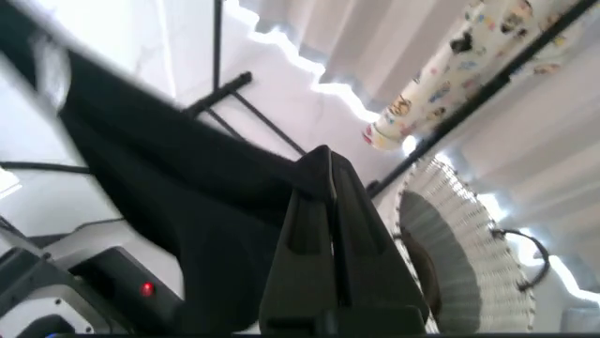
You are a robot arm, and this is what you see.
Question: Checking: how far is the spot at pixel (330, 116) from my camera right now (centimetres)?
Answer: 132.8 cm

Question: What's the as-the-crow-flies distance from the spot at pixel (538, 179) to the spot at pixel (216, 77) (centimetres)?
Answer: 125.3 cm

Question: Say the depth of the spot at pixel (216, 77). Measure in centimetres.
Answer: 112.9 cm

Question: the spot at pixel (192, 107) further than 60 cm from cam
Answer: Yes

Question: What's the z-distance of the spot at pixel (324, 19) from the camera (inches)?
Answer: 49.5 in

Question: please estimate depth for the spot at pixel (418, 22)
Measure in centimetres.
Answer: 102.7 cm

